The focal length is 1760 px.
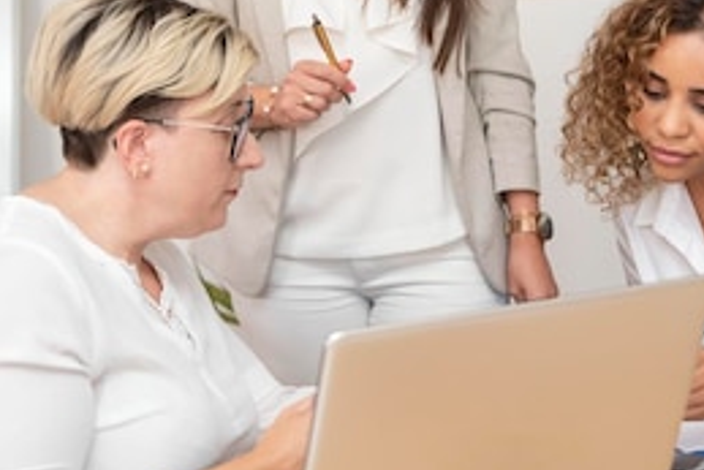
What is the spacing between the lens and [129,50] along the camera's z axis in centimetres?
162

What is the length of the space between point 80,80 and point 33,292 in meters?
0.23

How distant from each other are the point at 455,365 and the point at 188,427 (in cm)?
44

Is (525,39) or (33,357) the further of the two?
(525,39)

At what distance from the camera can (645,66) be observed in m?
2.12

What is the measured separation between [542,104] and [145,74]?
1936mm

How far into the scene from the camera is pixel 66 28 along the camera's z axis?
5.36ft

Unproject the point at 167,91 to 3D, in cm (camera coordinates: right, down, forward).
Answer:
(-17, -13, 162)

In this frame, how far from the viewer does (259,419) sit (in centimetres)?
177

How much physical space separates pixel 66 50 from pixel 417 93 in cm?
79

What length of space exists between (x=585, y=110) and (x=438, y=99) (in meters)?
0.21

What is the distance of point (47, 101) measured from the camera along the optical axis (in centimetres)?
164

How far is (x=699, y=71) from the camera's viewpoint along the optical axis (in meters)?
2.08

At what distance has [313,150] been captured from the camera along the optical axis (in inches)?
91.4

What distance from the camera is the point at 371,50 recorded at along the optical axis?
2.31 metres

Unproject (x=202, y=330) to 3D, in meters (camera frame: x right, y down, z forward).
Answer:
(-0.15, 0.10, 1.77)

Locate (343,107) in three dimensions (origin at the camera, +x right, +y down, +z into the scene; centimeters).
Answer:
(-1, -17, 231)

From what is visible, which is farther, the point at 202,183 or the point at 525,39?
the point at 525,39

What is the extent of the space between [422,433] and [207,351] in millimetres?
539

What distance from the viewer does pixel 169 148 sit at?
64.7 inches
